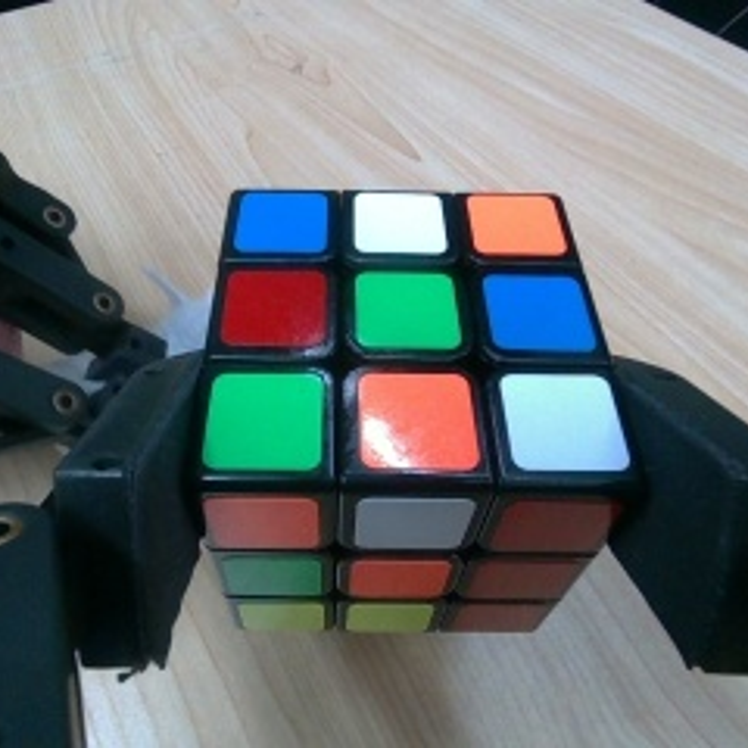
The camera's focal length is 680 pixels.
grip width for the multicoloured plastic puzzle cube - 4.8 cm.
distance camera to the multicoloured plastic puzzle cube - 7.3 cm.
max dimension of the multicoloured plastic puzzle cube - 6.7 cm.
